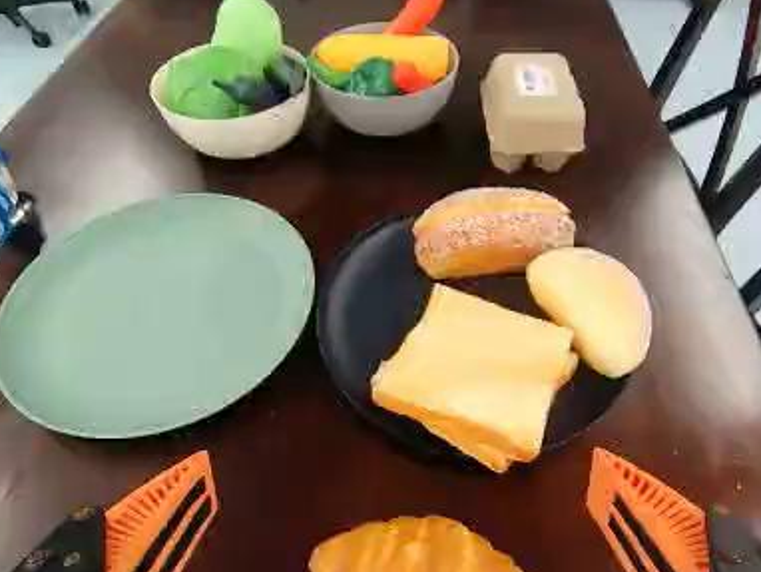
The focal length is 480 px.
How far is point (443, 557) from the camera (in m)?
0.256
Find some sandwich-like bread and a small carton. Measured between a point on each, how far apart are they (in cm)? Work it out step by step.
Sandwich-like bread: at (473, 371), depth ≈ 31.7 cm
Small carton: at (532, 106), depth ≈ 46.4 cm
Gap across the image ≈ 26.5 cm
Depth gap = 46.4 - 31.7 = 14.7 cm
Distance = √(gap across the image² + depth gap²) = √(26.5² + 14.7²) = 30.3 cm
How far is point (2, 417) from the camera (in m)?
0.353
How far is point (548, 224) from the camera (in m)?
0.386
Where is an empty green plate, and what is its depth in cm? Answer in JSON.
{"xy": [156, 319], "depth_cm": 38.9}
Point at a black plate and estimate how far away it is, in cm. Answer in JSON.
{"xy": [347, 371], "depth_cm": 35.8}
